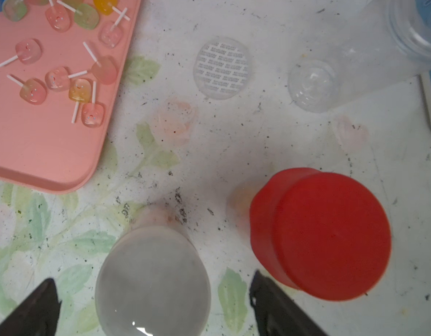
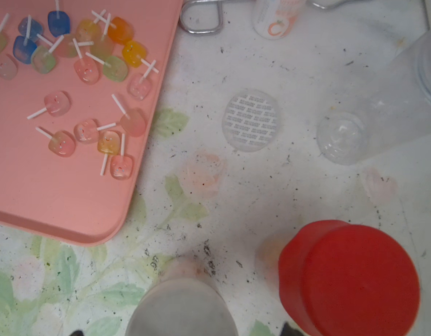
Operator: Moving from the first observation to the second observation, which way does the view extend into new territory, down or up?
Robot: Up.
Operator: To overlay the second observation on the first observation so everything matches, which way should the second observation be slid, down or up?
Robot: Up.
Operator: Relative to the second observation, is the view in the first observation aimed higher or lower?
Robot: Lower.
